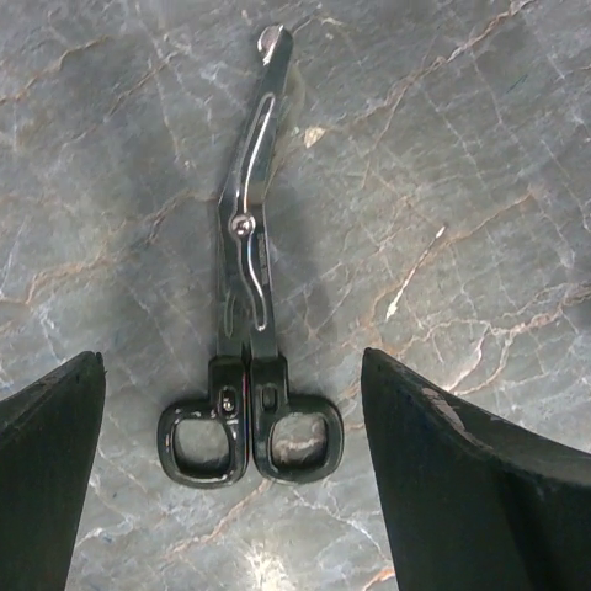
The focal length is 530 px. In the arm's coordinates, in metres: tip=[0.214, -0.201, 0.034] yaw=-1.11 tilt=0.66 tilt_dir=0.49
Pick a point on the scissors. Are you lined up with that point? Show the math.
Scissors: pixel (249, 403)
Going straight down, the gripper lands at: (232, 338)
Error right in the image ≈ 0.006 m
Error up in the image ≈ -0.023 m
Image right, in the arm's axes = (cos(yaw), sin(yaw)) = (cos(-1.11), sin(-1.11)) = (0.445, -0.896)
Image up, in the arm's axes = (-sin(yaw), cos(yaw)) = (0.896, 0.445)
Move = error right × image right + error up × image up = 0.006 × (0.445, -0.896) + (-0.023) × (0.896, 0.445) = (-0.018, -0.016) m
Target = tip + move = (0.214, -0.201) + (-0.018, -0.016) = (0.196, -0.217) m
Length of the move = √((-0.018)² + (-0.016)²) = 0.024 m
Lined up (within 0.02 m)? 0.024 ≥ 0.02, so no
